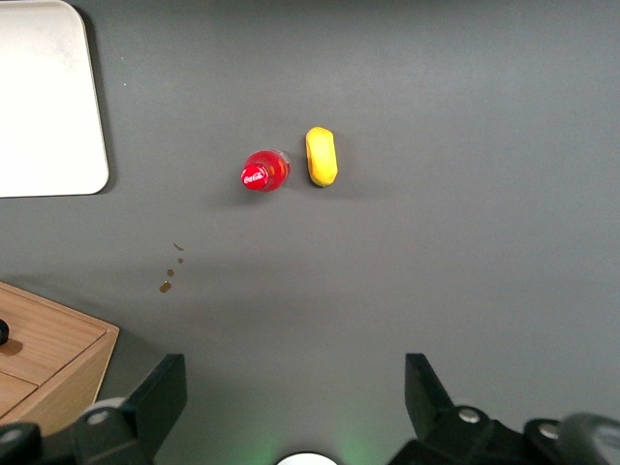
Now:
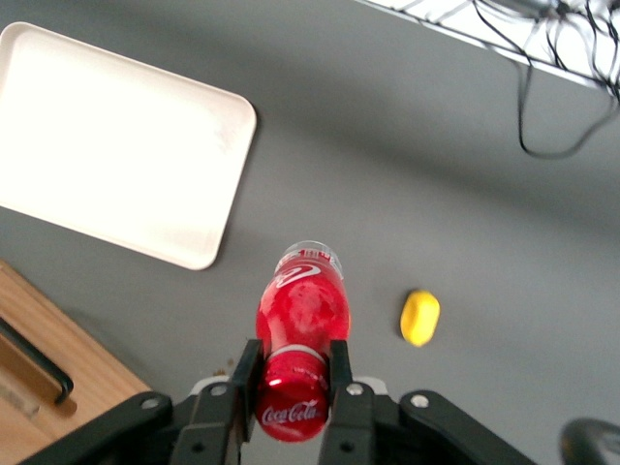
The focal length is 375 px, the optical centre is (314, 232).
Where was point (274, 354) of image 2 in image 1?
moved
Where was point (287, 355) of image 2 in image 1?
moved
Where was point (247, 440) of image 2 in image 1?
on the gripper
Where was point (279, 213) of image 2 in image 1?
[149, 107]
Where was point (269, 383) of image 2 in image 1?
moved
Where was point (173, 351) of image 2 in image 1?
[115, 280]
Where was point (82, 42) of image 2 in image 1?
out of view
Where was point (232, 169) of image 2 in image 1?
[86, 80]
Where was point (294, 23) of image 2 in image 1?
out of view
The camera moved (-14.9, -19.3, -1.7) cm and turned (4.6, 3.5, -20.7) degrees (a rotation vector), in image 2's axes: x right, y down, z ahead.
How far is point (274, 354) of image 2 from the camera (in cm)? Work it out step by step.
In image 1: it moved, so can't triangulate
Depth by eye ≈ 14.0 cm
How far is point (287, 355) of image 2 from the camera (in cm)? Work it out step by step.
In image 1: it moved, so can't triangulate
Depth by eye ≈ 13.6 cm
